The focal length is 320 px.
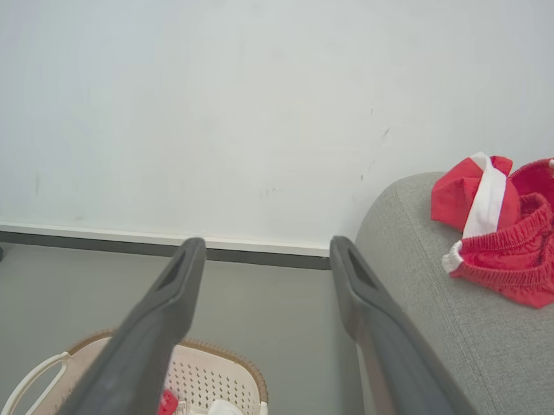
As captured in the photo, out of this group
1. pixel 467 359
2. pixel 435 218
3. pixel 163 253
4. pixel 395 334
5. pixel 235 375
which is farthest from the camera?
pixel 163 253

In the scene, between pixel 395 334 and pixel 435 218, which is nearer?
pixel 395 334

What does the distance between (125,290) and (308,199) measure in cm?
47.1

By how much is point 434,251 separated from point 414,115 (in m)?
0.333

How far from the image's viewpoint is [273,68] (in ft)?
1.864

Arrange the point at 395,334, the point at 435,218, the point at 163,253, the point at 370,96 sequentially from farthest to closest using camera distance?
the point at 163,253 > the point at 370,96 > the point at 435,218 > the point at 395,334

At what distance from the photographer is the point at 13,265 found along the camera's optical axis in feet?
2.584

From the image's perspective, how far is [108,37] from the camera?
1.902 ft

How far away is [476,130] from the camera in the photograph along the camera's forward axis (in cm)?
56.6

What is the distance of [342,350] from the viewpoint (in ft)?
1.871

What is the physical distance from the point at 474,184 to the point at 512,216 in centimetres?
5.1

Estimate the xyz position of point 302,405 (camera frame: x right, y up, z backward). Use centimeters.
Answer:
(4.2, -32.7, -48.5)

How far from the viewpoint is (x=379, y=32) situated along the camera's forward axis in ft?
1.711

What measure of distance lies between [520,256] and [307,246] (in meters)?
0.502

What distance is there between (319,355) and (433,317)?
0.347 meters

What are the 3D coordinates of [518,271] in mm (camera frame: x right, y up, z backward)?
(186, -49, -233)

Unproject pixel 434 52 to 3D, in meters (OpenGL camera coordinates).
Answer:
(0.255, 0.250, -0.523)

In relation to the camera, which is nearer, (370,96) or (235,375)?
(235,375)

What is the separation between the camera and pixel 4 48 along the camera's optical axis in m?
0.609

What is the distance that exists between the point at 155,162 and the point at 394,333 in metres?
0.693

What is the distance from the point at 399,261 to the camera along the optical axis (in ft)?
1.174

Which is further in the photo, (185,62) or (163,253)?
(163,253)

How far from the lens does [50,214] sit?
79.4 cm
